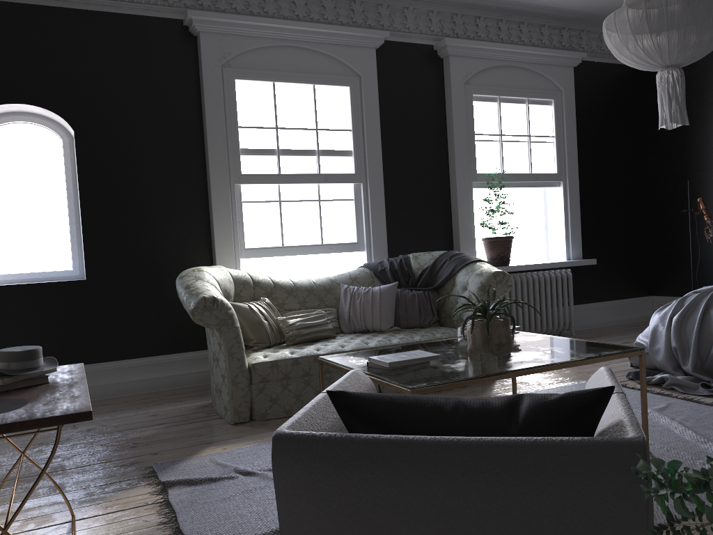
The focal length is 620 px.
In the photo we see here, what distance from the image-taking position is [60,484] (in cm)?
339

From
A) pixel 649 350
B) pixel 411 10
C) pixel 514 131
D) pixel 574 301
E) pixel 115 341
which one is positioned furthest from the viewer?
pixel 574 301

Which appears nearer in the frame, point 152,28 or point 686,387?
point 686,387

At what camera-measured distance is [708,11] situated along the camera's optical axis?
3644 millimetres

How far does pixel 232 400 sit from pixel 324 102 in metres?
3.36

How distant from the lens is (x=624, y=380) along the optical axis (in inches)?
197

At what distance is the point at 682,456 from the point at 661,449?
0.45 feet

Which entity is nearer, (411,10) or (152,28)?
(152,28)

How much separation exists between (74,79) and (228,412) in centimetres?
329

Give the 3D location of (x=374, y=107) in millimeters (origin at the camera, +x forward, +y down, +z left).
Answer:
(6525, -1820, -188)

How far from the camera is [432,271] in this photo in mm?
5857

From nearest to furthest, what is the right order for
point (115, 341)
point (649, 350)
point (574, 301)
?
point (649, 350) < point (115, 341) < point (574, 301)

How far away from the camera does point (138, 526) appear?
2781 mm

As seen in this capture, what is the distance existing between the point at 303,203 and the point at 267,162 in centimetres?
55

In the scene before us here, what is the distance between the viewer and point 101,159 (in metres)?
5.53

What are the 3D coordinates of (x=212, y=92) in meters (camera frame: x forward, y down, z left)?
(5.80, -1.76, 1.35)

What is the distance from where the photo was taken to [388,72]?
6.75 metres

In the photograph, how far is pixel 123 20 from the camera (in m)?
5.60

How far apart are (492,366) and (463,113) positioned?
15.2ft

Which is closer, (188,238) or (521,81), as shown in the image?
(188,238)

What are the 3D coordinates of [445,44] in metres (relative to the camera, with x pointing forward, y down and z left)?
(6.82, -2.60, -0.98)

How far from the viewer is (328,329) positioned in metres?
5.25

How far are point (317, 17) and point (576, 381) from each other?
4341mm
